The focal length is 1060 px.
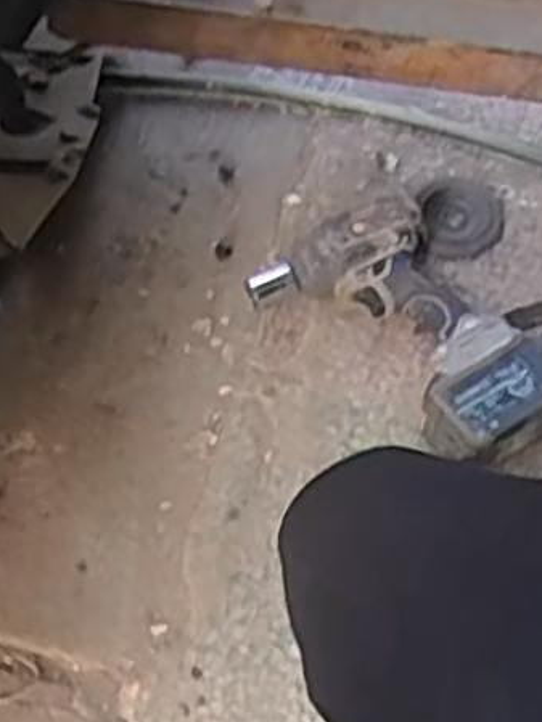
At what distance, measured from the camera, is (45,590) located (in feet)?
2.815

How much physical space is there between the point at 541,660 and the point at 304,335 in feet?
1.662

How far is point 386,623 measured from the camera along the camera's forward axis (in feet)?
1.800

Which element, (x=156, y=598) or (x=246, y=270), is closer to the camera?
(x=156, y=598)

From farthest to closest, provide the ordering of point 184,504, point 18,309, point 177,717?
point 18,309
point 184,504
point 177,717

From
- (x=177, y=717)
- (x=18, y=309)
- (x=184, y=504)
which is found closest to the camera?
(x=177, y=717)

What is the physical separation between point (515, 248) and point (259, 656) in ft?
1.491

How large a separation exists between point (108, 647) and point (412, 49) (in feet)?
1.797

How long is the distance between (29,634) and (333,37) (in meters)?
0.544

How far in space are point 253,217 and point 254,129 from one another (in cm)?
11.0

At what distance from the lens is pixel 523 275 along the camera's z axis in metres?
0.997

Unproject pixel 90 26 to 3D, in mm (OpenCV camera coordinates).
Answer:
(-148, -273, 886)

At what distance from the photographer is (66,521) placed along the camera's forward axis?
0.886 m

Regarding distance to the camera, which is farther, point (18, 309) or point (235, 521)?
point (18, 309)

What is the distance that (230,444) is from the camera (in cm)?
91.3

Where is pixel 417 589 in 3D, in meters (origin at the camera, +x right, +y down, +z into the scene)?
(0.078, 0.122, 0.559)

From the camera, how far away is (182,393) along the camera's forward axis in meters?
0.943

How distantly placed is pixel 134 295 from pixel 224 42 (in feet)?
0.800

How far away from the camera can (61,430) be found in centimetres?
93.3

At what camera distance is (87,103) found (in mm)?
1034

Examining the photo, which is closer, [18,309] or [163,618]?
[163,618]

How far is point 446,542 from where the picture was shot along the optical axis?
1.908 feet

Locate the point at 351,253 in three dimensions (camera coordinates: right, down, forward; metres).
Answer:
(0.070, -0.093, 0.932)
